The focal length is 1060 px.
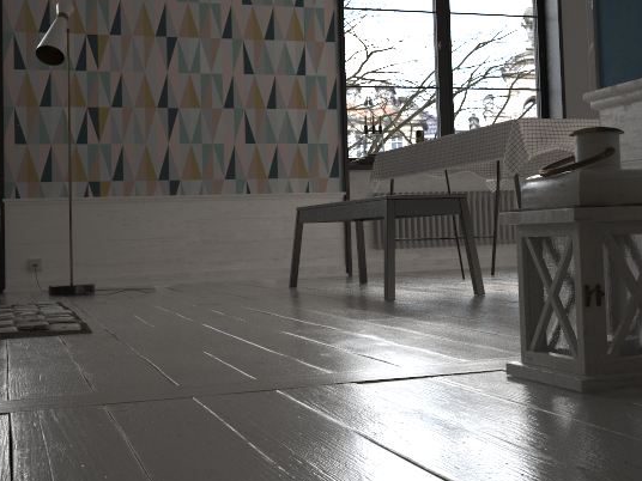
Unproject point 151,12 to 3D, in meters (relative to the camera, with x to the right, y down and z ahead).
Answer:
(-1.15, -1.55, 7.22)

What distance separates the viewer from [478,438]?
4.81ft

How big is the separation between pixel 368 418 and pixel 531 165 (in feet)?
15.6

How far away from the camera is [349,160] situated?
7807 millimetres

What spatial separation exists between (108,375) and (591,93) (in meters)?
1.24

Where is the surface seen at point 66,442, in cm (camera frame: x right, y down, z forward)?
(-37, 29, 161)

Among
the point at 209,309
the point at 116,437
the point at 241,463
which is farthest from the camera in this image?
the point at 209,309

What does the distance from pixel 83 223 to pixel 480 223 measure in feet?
9.68

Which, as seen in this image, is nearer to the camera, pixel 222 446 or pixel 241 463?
pixel 241 463

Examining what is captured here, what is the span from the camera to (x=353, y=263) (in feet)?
25.9

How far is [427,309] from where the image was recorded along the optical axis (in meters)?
3.97

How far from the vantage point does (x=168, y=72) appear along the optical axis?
7247mm

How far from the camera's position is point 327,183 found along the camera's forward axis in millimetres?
7559

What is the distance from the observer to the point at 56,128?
7.04 metres

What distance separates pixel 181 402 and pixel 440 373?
1.74 ft

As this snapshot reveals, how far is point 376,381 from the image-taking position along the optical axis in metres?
2.10

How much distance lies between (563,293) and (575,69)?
6518 mm

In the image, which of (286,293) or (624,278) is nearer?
(624,278)

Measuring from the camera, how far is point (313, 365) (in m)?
2.41

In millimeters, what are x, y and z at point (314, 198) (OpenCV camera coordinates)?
(-44, -302, 7514)

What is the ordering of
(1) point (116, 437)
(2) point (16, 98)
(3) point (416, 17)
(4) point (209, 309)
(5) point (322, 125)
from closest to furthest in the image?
(1) point (116, 437)
(4) point (209, 309)
(2) point (16, 98)
(5) point (322, 125)
(3) point (416, 17)

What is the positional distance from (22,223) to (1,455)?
5634 millimetres

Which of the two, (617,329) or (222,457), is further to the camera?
(617,329)
